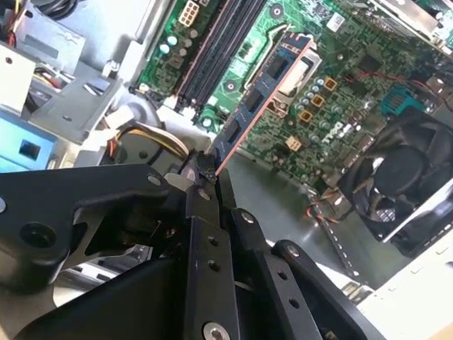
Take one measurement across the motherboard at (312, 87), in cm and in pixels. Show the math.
Real size ~ 26.7 cm
Edges: (148, 64), (438, 105)
Size in pixels = sqrt((438 - 148)**2 + (105 - 64)**2) = 293 px
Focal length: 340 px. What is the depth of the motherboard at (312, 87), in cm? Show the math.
Distance = focal length * real size / size in pixels = 340 * 26.7 / 293 = 31.0 cm
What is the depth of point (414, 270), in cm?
24.9
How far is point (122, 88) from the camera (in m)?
0.34
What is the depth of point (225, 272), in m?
0.08
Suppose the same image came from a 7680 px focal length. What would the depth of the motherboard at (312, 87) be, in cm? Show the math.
Distance = focal length * real size / size in pixels = 7680 * 26.7 / 293 = 699.8 cm
